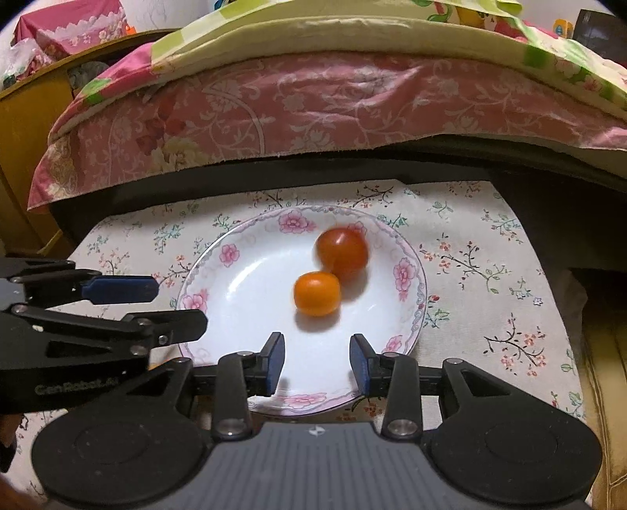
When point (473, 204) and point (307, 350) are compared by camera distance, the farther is point (473, 204).
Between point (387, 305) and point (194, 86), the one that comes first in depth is point (387, 305).
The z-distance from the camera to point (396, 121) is 24.9 cm.
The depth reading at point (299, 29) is 21.9 cm.
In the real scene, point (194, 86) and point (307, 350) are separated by 30.3 cm, point to point.
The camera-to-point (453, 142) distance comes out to 26.1 cm.
